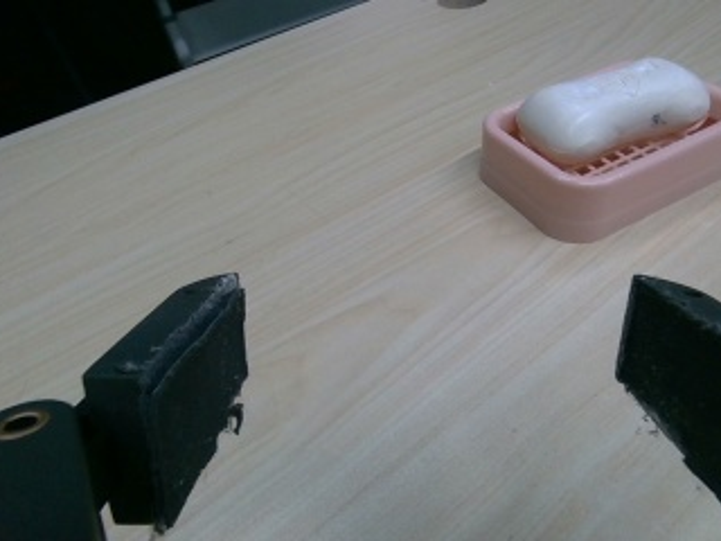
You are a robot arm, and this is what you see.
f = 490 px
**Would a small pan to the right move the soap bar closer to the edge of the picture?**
no

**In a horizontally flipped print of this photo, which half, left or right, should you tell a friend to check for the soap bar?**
left

